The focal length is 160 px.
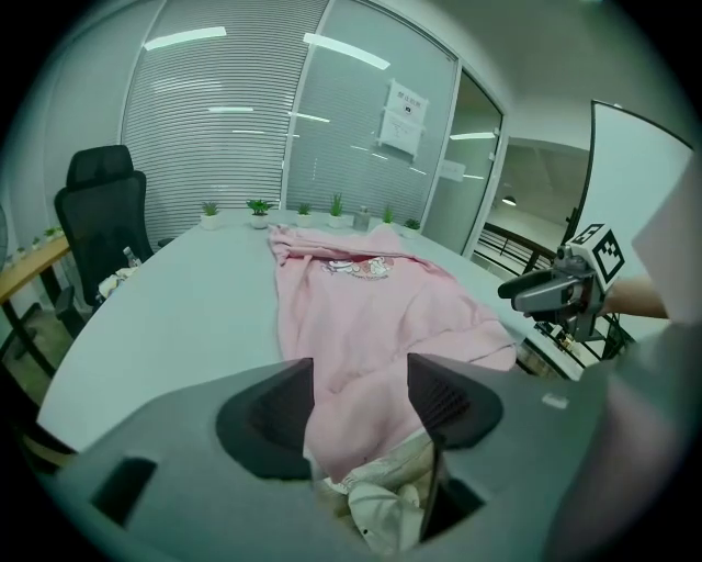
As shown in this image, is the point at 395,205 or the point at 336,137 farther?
the point at 395,205

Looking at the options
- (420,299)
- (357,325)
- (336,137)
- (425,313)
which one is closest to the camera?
(357,325)

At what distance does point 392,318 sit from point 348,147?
41.76 inches

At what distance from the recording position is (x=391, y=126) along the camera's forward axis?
0.841 meters

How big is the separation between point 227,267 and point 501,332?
0.479 m

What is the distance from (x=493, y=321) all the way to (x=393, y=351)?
7.78 inches

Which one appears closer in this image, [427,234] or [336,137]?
[336,137]

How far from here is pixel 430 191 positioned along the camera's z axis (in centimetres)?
121.4

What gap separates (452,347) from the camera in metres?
0.168

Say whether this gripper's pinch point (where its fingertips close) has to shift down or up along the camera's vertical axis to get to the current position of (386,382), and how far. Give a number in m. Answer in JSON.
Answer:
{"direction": "down", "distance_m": 0.034}

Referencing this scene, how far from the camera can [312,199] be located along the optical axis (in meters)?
0.940

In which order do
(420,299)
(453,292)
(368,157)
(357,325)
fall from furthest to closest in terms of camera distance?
(368,157)
(453,292)
(420,299)
(357,325)

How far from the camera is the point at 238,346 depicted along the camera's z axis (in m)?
0.143

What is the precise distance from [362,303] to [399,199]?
46.08 inches

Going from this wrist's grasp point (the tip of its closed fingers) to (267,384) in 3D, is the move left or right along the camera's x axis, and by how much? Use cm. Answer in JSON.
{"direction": "left", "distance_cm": 4.2}

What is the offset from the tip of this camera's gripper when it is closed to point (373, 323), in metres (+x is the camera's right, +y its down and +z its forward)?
(0.012, 0.002, 0.085)

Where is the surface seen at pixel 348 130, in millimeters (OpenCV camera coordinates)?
(-49, -875, 791)

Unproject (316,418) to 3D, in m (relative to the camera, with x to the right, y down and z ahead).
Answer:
(-0.028, 0.097, 0.092)

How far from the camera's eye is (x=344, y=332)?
171mm

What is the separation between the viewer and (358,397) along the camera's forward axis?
0.107m

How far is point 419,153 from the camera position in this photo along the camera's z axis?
101.5cm

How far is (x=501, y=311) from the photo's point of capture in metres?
0.299

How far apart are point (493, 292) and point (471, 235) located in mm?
1839

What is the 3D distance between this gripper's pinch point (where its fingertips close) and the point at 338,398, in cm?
4.2

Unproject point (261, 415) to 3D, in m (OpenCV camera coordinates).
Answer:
(-0.033, 0.048, 0.043)

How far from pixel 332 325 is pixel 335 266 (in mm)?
162

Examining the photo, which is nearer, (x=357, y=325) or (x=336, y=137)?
(x=357, y=325)
